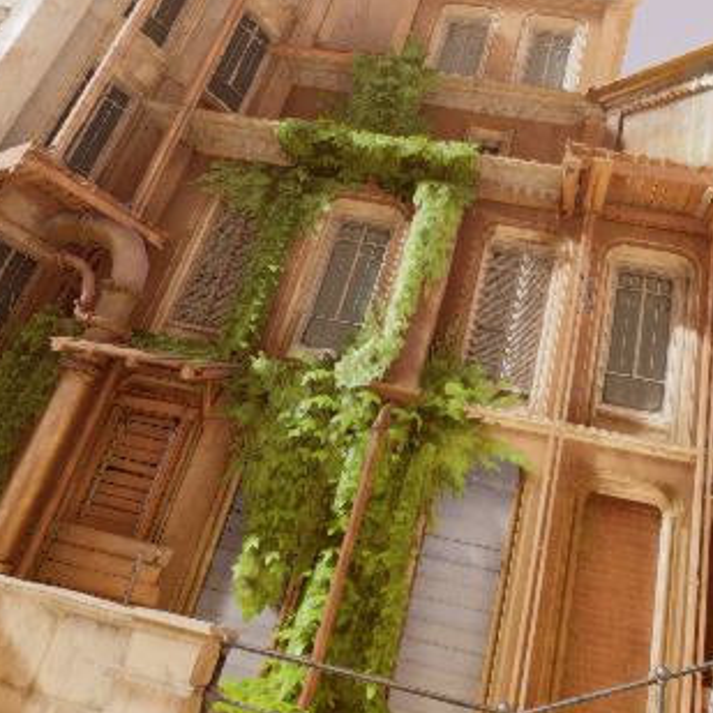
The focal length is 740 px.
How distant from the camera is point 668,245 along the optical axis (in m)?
12.2

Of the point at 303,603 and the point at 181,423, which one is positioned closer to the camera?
the point at 303,603

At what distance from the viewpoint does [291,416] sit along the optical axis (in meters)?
11.9

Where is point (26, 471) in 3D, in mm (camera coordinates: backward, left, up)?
(-11636, 4530, -1485)

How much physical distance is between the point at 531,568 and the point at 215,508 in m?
4.77

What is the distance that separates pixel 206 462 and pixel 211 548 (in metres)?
1.23

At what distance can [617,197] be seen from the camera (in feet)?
39.9

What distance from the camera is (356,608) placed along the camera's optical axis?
35.5 ft

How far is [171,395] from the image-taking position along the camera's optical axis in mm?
12953

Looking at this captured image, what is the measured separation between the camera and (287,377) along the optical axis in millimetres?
12103

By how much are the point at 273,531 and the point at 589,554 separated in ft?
15.2

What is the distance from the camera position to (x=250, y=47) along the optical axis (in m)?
17.5

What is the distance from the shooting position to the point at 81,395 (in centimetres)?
1208

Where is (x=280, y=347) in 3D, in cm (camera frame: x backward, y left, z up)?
(-1295, 120, 25)

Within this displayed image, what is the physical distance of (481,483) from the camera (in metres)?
11.5

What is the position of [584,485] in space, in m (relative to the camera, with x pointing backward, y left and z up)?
(-11.22, -3.51, -1.90)

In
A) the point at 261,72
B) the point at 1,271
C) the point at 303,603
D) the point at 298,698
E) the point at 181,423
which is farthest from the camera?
the point at 261,72

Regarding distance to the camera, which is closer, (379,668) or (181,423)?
(379,668)

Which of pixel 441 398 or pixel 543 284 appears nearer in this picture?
pixel 441 398

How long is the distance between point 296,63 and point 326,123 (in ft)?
16.8

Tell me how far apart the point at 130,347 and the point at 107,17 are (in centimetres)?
689

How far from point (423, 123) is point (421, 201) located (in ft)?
15.6

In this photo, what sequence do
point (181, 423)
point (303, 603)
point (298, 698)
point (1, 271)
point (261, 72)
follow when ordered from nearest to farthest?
point (298, 698), point (303, 603), point (181, 423), point (1, 271), point (261, 72)
